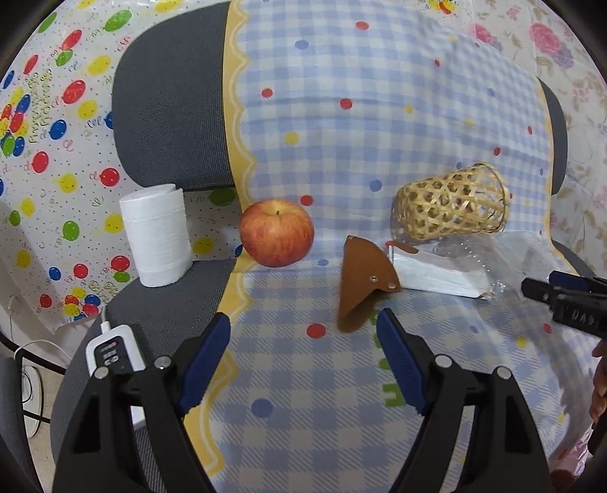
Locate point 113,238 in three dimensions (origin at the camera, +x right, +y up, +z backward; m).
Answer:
(-0.388, 0.036, -0.364)

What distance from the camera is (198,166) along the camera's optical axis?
0.793 feet

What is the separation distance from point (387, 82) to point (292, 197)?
0.181 m

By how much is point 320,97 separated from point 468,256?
249mm

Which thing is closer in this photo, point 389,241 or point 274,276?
point 274,276

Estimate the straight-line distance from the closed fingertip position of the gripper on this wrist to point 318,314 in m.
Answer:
0.078

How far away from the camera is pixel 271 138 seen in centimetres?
23.0

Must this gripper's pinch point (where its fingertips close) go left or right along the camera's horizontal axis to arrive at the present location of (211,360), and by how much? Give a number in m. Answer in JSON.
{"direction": "left", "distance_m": 0.038}

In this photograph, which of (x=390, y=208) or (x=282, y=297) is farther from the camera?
(x=390, y=208)

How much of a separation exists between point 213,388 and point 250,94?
0.920 ft

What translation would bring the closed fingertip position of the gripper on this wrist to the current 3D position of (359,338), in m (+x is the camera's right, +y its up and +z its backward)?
(0.046, -0.032, -0.047)

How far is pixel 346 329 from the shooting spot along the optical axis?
0.186 metres

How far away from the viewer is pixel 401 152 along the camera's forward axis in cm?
23.5

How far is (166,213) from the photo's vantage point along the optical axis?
208mm

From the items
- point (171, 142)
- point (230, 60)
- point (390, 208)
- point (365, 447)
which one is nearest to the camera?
point (365, 447)

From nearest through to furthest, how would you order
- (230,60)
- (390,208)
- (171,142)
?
1. (230,60)
2. (171,142)
3. (390,208)

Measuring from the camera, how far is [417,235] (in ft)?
0.784

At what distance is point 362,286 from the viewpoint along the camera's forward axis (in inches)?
7.81

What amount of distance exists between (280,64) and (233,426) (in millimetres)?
330

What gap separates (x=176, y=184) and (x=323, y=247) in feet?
0.667

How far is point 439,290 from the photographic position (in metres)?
0.201

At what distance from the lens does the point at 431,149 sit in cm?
23.3

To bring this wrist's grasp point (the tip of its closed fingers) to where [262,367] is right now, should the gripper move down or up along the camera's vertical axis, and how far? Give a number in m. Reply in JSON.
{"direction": "down", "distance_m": 0.051}

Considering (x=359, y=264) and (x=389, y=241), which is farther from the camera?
(x=389, y=241)

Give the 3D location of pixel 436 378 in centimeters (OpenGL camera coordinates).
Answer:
(4.6, -4.2, -6.3)

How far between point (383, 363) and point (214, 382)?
0.424 ft

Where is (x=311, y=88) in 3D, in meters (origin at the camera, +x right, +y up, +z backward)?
(0.009, 0.176, -0.201)
